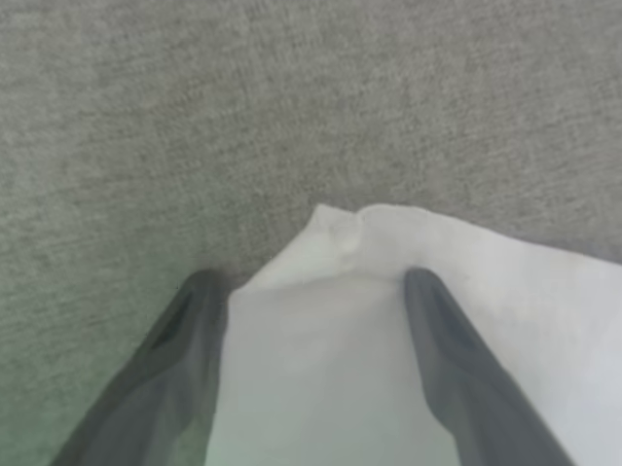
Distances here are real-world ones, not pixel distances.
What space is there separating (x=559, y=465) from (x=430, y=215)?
0.158ft

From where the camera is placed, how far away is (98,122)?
0.286 ft

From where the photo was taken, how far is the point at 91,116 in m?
0.09

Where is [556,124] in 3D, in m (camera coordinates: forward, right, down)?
(0.093, 0.048, -0.022)

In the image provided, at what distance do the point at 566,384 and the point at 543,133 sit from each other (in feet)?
0.17

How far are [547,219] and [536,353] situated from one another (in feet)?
0.09

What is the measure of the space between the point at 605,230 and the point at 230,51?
0.08 meters

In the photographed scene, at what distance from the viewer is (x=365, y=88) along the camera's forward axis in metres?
0.09

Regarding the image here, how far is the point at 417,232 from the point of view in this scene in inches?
3.64

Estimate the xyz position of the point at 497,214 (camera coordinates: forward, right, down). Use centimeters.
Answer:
(9.3, 3.7, -0.4)

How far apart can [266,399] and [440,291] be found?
0.127 feet

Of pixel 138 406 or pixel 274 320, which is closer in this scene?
pixel 138 406

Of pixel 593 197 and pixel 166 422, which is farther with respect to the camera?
pixel 593 197

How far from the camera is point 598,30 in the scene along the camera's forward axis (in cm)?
9.4

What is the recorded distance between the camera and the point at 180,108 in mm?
89

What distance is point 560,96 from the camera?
0.305ft

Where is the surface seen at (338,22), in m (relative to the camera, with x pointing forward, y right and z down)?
(0.090, 0.005, -0.039)

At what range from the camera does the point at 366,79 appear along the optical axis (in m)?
0.09

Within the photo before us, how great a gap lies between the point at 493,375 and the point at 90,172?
7.7 centimetres

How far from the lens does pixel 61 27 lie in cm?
8.4
